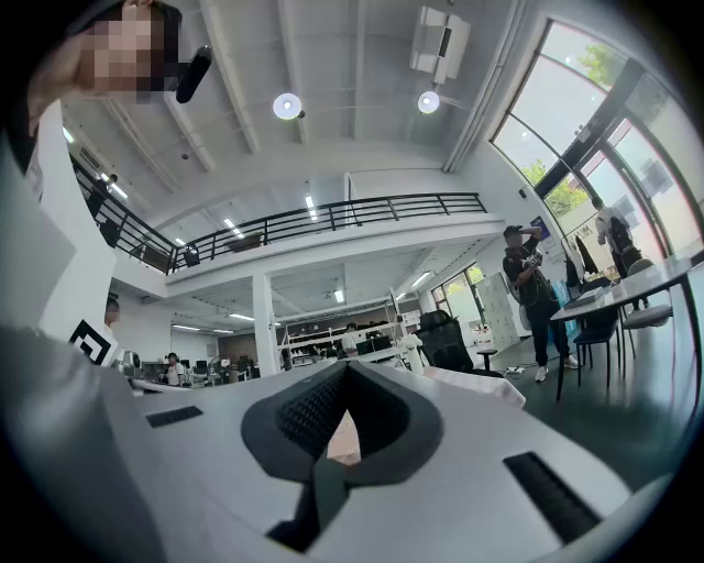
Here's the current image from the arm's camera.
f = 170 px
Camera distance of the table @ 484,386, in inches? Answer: approximately 19.2in
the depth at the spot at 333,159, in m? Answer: approximately 3.750m
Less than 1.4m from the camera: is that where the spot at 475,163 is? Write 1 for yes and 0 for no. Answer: 0
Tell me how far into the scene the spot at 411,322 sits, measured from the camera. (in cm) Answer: approximately 634.2cm
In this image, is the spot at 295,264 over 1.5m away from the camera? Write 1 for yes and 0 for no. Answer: 1
